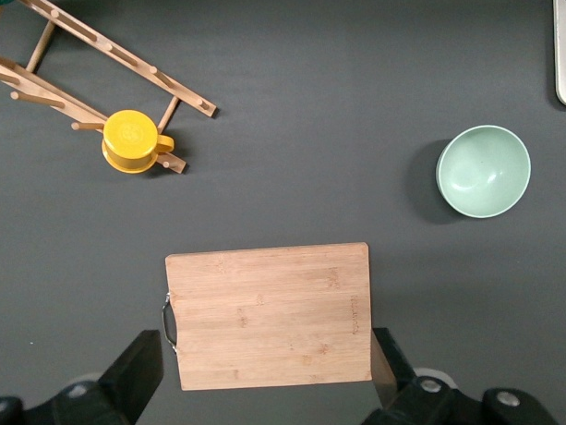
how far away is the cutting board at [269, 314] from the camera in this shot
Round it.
Seen from the camera, the cutting board at [269, 314] lies at a depth of 59 centimetres.
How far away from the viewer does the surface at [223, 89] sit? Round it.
Seen from the camera, the surface at [223, 89] lies at a depth of 56 centimetres.
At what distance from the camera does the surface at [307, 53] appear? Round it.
The depth of the surface at [307, 53] is 55 centimetres.
